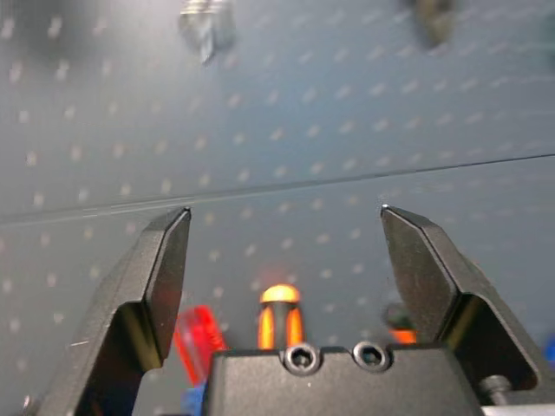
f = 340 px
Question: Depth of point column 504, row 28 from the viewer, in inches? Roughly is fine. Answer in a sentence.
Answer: From the lens, point column 504, row 28 is about 10 in away.

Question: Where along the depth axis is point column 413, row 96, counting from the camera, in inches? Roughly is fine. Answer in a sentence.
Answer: In this image, the depth of point column 413, row 96 is roughly 10 in.

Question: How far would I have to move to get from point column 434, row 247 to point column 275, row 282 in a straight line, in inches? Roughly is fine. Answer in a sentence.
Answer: In the real scene, point column 434, row 247 and point column 275, row 282 are separated by 6 in, point to point.

